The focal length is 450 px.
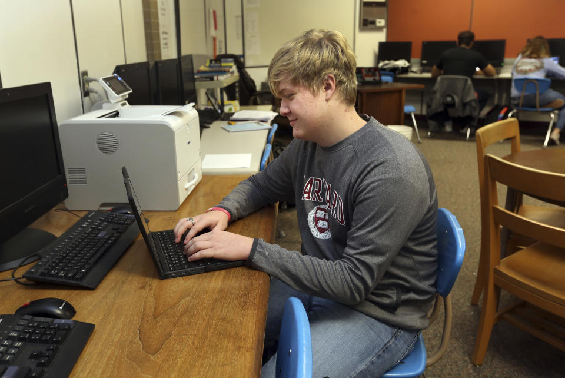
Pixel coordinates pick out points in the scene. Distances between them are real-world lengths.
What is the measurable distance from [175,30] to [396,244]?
2.98 metres

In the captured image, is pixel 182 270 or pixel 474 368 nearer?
pixel 182 270

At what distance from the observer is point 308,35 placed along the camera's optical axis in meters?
1.19

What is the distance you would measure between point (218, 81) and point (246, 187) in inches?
84.4

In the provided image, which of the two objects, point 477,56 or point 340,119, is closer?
point 340,119

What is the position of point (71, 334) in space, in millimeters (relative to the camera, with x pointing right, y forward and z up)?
(-382, 819, -264)

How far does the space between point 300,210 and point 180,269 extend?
1.38ft

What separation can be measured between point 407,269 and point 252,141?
1528mm

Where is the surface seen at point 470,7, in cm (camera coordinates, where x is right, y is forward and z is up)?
(274, 659, 264)

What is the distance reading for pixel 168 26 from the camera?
325cm

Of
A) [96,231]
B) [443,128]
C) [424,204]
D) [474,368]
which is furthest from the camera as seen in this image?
[443,128]

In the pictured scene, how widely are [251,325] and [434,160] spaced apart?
14.9 feet

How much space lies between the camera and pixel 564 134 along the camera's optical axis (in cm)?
602

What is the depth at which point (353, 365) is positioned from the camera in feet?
3.51

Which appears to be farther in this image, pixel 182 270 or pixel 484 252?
pixel 484 252

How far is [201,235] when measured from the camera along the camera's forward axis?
45.3 inches

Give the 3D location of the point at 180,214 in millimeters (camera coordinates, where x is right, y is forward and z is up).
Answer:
(-333, 1482, -84)

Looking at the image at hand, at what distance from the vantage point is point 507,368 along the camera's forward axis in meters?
1.83

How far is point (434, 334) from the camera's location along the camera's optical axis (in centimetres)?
203

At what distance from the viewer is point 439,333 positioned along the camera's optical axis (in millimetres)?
2043

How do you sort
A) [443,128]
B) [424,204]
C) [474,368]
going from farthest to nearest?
[443,128]
[474,368]
[424,204]

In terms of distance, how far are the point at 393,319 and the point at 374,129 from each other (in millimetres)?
488

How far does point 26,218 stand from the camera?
3.92 ft
